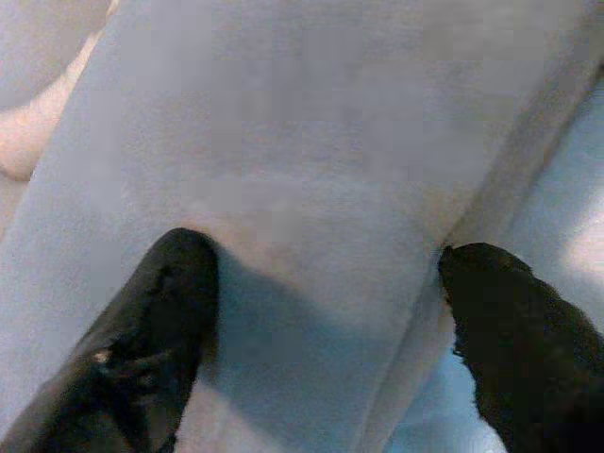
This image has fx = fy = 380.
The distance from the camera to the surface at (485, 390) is 7.5 cm.
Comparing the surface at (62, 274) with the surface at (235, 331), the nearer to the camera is the surface at (235, 331).
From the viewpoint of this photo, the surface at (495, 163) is 9.1 cm away.
